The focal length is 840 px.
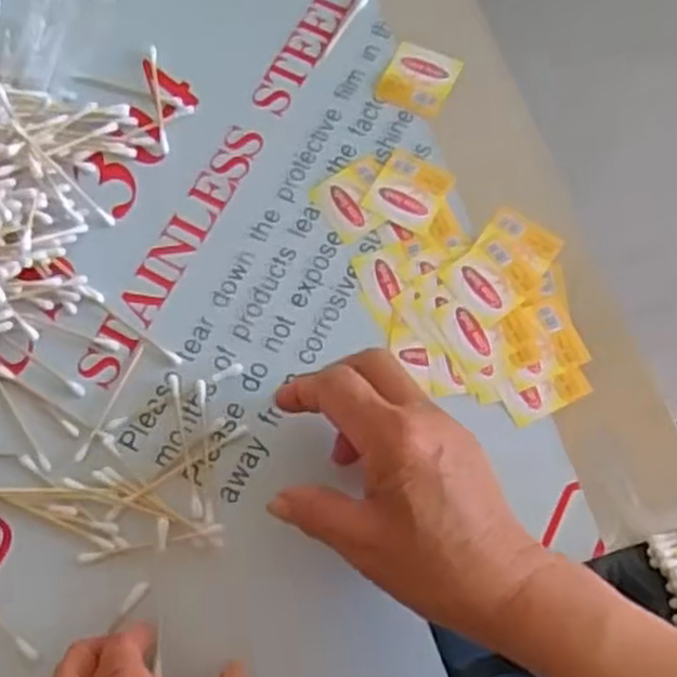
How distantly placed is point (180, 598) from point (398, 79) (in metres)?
0.307

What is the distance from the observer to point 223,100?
0.485 meters

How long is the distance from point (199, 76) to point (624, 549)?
344mm

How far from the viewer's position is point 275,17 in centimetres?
50.5

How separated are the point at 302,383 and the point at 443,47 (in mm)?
238

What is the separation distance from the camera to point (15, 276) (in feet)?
1.405

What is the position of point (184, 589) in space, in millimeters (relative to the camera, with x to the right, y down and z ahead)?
(-73, 120, 402)

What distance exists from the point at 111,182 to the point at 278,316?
0.125 metres

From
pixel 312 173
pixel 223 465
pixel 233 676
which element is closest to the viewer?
pixel 233 676

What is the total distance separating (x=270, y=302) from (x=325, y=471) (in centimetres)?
9.5

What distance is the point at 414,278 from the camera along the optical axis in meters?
0.445

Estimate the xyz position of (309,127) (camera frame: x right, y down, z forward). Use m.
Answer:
(-0.017, -0.120, 0.478)

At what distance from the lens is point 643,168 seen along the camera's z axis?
3.113 feet

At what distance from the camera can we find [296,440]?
0.418 metres

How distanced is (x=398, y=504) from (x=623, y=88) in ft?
2.610

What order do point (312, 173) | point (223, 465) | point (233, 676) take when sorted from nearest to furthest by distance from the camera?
1. point (233, 676)
2. point (223, 465)
3. point (312, 173)

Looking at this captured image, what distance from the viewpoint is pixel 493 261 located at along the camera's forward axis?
447 mm

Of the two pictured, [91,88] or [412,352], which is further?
[91,88]

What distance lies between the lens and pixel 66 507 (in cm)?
40.3

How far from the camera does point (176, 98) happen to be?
48.4 centimetres

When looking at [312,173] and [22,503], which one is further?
[312,173]

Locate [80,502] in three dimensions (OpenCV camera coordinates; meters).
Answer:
(-0.123, 0.078, 0.401)

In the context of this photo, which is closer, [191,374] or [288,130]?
[191,374]
